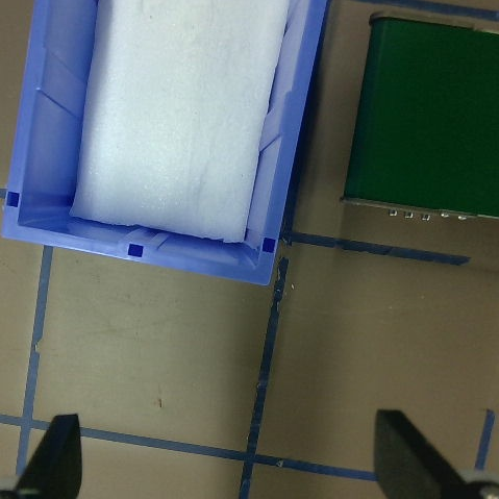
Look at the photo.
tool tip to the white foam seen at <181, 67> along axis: 307 mm
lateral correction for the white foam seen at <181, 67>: Left
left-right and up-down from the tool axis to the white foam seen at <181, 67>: Left by 19 mm, up by 193 mm
